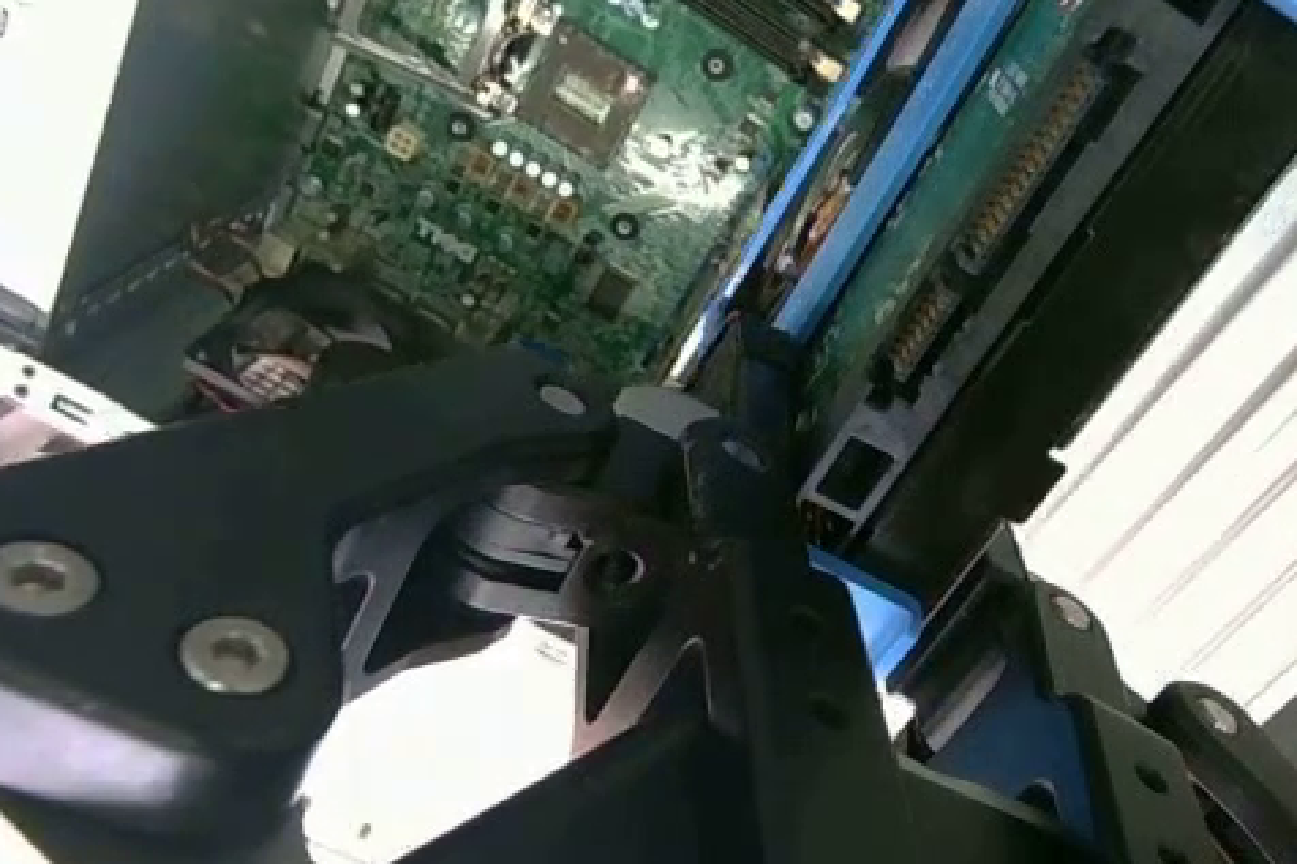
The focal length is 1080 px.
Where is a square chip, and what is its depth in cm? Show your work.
Location: (587, 94)
Endpoints: (537, 68), (634, 124)
Size in pixels = sqrt((634 - 537)**2 + (124 - 68)**2) = 112 px
True size ~ 4.2 cm
Depth = focal length * true size / size in pixels = 1080 * 4.2 / 112 = 40.5 cm
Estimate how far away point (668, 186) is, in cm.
43.4
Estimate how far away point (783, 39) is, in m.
0.395
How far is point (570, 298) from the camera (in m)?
0.462
